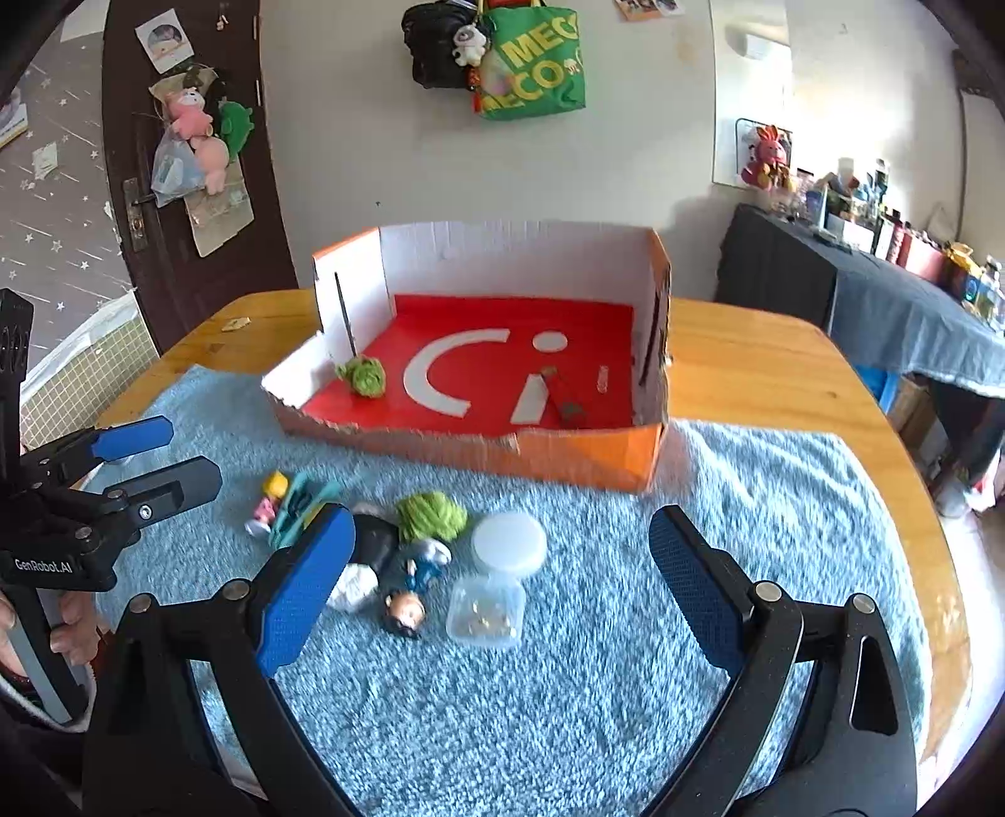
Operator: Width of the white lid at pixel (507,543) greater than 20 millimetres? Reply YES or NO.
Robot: YES.
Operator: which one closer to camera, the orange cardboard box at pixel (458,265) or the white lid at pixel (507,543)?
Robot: The white lid.
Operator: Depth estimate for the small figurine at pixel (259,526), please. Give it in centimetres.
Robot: 19.3 centimetres.
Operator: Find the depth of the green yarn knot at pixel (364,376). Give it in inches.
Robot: 11.3 inches.
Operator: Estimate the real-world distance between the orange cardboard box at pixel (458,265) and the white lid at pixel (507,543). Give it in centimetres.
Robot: 28.4 centimetres.
